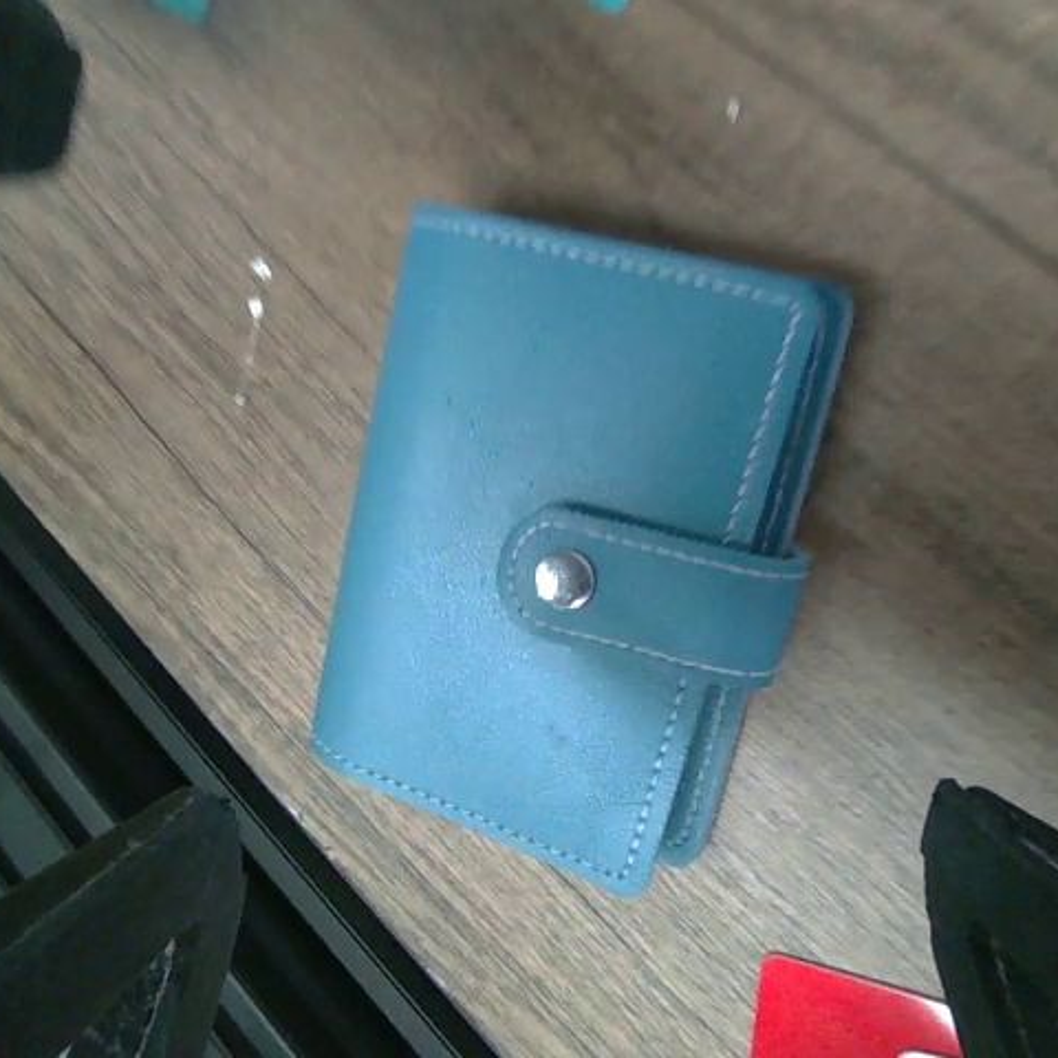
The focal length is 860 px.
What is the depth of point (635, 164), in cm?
15.1
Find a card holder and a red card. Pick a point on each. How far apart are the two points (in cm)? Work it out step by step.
Card holder: at (574, 571), depth ≈ 13.6 cm
Red card: at (818, 1012), depth ≈ 15.1 cm
Offset across the image ≈ 9.0 cm
Depth offset = 15.1 - 13.6 = 1.5 cm
Total distance = sqrt(offset across the image^2 + depth offset^2) = sqrt(9.0^2 + 1.5^2) = 9.1 cm
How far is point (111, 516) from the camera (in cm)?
20.9
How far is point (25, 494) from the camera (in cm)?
22.0
